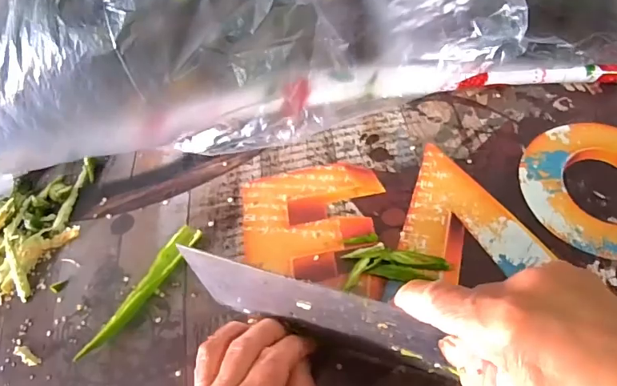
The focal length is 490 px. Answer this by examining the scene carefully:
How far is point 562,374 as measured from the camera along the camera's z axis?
15.1 centimetres

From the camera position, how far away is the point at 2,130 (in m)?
0.335

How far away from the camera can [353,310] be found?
0.782ft

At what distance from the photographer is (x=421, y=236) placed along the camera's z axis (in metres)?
0.345

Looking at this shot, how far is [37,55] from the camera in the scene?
294 mm

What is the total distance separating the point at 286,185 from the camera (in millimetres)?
401

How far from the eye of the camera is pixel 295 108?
0.396 meters

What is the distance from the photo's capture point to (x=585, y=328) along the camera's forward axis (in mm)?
155

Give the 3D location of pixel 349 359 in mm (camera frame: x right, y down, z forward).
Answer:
(26, 104, 296)

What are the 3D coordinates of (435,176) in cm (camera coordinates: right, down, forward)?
(9.9, -1.5, 37.8)

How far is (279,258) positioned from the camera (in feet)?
1.167

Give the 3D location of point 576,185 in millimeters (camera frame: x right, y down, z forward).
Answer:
(210, -14, 349)
